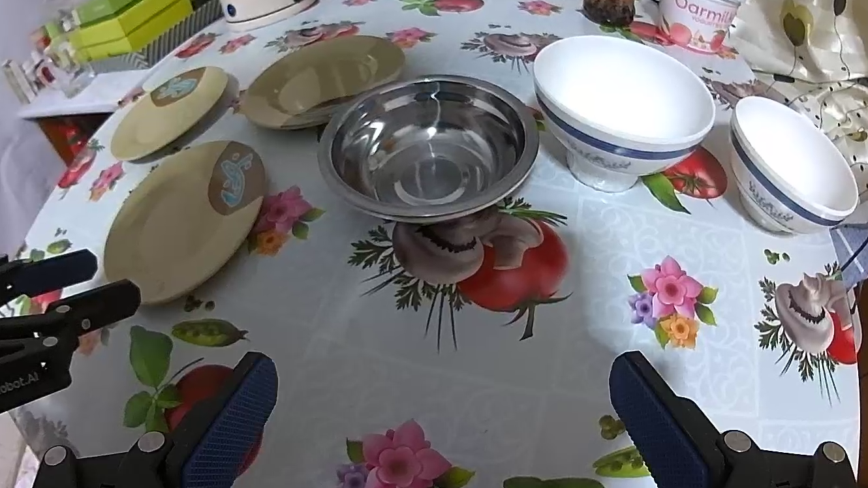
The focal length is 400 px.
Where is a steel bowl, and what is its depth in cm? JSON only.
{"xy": [429, 147], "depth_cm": 27.5}
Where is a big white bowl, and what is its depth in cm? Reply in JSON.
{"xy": [625, 117], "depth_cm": 24.2}
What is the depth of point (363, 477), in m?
0.157
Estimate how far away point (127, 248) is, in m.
0.239
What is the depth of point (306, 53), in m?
0.356
